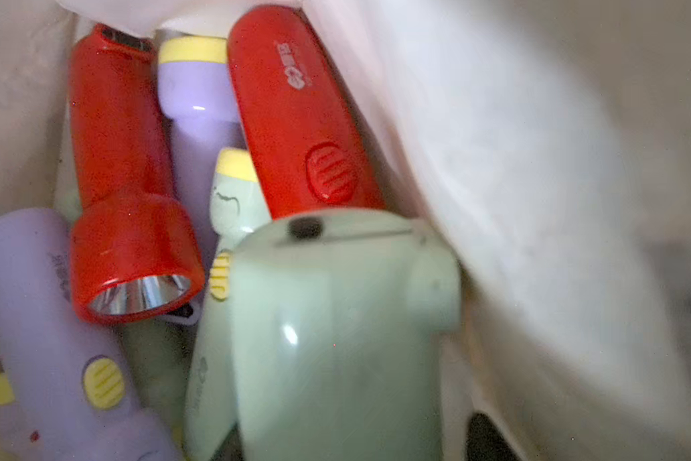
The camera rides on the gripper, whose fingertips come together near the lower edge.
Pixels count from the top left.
Q: Gripper-to-red flashlight at pixel 135,256 alignment offset, please.
A: Left by 2.8 in and up by 0.0 in.
Q: how far do I still have to push forward to be even with the red flashlight at pixel 135,256
A: 2.4 in.
